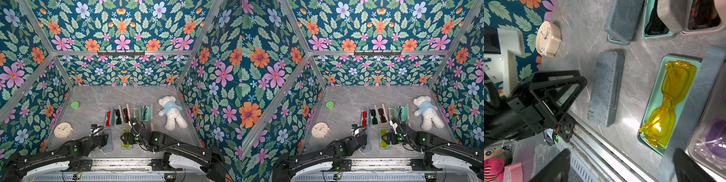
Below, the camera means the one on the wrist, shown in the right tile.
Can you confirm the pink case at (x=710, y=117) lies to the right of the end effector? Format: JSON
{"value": true}
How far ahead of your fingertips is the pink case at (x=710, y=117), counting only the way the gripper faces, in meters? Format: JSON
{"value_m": 0.079}
